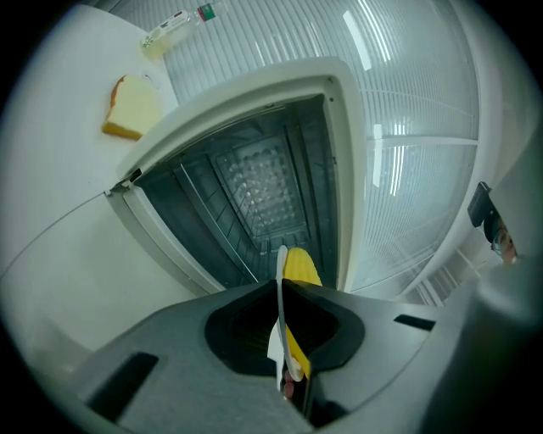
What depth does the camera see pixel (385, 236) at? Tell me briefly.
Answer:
Measured from the camera, pixel (385, 236) is 0.538 metres away.
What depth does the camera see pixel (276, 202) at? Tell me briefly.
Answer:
Measured from the camera, pixel (276, 202) is 0.365 metres away.
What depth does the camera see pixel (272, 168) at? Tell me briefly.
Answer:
Measured from the camera, pixel (272, 168) is 0.311 metres away.
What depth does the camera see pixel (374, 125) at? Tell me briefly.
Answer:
Measured from the camera, pixel (374, 125) is 0.270 metres away.
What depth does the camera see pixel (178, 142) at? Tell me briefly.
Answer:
Measured from the camera, pixel (178, 142) is 0.086 metres away.
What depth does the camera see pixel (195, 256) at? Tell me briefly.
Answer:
Measured from the camera, pixel (195, 256) is 0.185 metres away.
